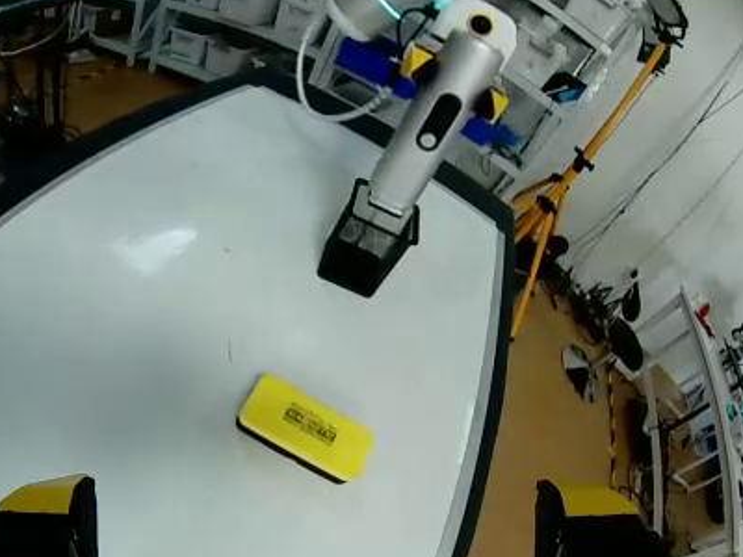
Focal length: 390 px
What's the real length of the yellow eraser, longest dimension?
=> Around 108 mm.
